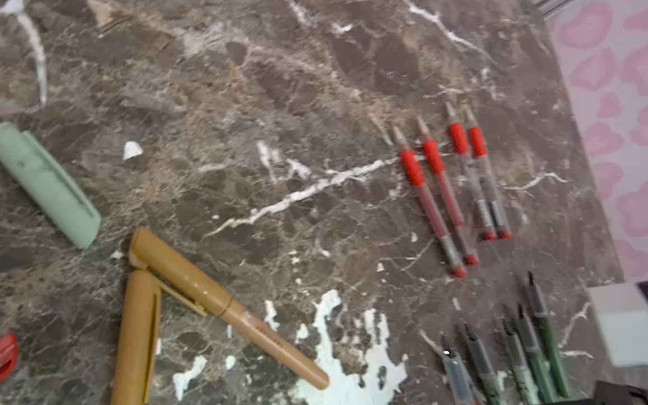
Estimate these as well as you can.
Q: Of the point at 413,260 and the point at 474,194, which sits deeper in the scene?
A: The point at 474,194
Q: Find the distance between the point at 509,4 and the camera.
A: Around 63.9 centimetres
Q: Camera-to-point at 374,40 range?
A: Around 36.3 centimetres
